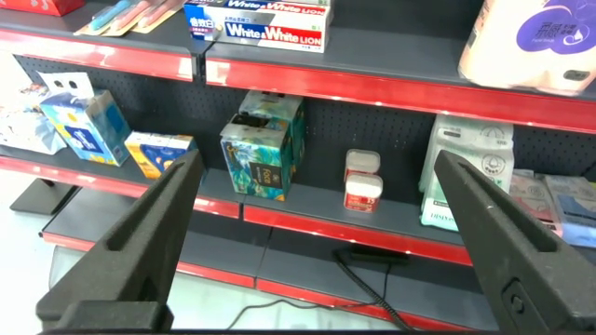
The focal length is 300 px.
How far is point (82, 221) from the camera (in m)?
1.059
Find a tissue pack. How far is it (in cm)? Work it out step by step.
Location: (255, 136)
Opposite edges: (223, 154), (291, 160)
Span in the image = √((291 - 223)² + (160 - 154)²) = 68 px
Actual span ≈ 14.9 cm
Depth = focal length × actual span / span in the image = 300 × 14.9 / 68 = 65.7 cm
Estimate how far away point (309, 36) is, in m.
0.446
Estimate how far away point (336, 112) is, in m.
0.816
